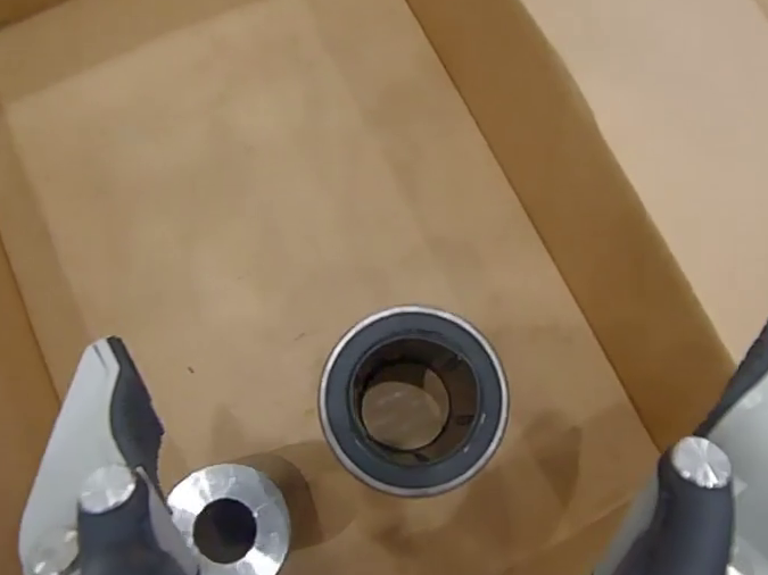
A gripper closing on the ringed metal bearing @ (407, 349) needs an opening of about 5 cm.
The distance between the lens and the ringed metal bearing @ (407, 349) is 17 cm.
